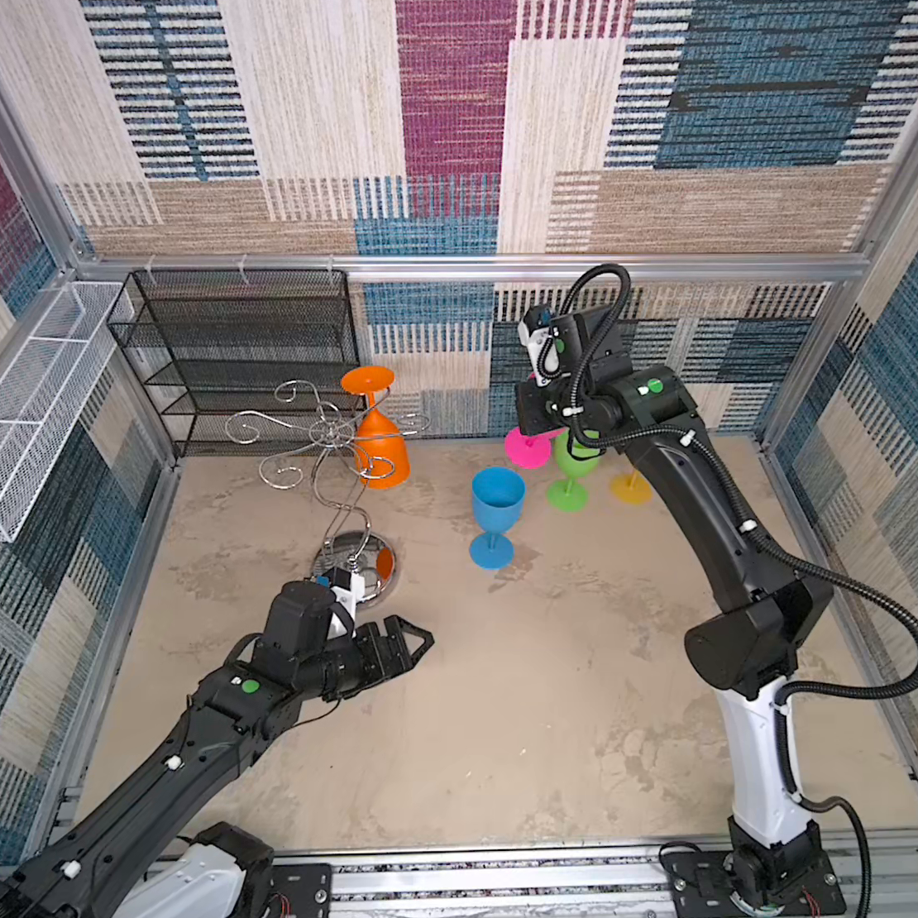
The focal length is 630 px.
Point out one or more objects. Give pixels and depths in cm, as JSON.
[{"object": "orange plastic wine glass", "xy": [382, 456], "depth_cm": 93.6}, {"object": "aluminium front rail frame", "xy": [404, 915], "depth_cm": 73.5}, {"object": "black wire shelf rack", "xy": [228, 361], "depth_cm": 112.2}, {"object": "chrome wire wine glass rack", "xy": [334, 439], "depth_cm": 79.7}]
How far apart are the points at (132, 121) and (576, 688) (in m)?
0.979
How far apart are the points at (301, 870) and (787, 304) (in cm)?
113.5
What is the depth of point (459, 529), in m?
1.106
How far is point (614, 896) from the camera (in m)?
0.760
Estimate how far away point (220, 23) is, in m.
0.733
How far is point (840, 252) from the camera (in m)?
0.997
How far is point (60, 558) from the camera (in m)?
0.922
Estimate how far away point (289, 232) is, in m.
0.938
